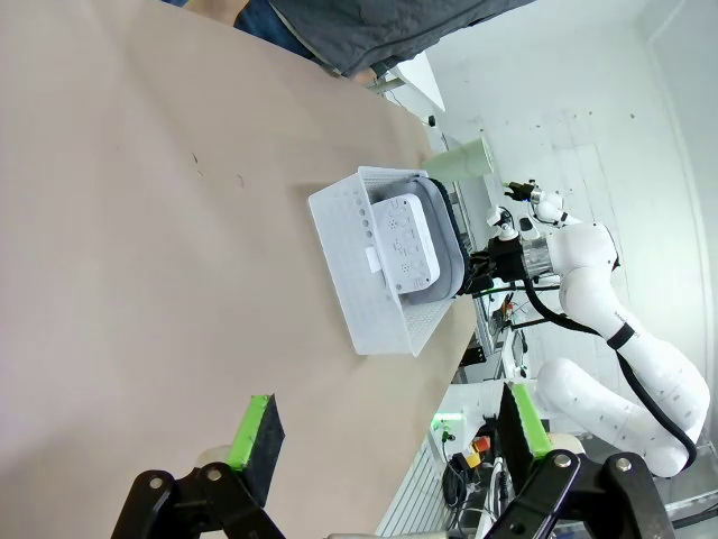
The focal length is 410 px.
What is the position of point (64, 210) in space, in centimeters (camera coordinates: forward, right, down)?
(19.6, -17.6, -3.9)

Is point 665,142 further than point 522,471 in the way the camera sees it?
Yes

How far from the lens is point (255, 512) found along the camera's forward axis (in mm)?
81

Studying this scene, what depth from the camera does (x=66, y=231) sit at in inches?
7.73

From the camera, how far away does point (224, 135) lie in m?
0.34

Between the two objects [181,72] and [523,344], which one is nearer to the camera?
[181,72]

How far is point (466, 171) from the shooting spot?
0.88 m

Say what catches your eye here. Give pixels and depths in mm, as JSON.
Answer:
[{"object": "basket", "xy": [349, 248], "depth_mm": 440}, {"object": "pale green cup", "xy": [460, 163], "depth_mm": 877}]

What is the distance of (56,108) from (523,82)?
3263 mm

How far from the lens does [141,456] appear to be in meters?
0.21

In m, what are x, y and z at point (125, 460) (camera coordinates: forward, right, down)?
(0.197, -0.139, 0.110)

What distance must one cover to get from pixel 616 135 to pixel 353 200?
9.941ft

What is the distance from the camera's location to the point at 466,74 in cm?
293.6

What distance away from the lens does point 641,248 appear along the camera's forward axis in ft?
8.56

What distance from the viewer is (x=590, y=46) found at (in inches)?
94.41

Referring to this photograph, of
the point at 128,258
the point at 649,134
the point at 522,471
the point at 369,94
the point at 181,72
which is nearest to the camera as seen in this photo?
the point at 522,471

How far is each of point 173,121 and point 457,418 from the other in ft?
2.99

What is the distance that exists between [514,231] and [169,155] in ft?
2.04
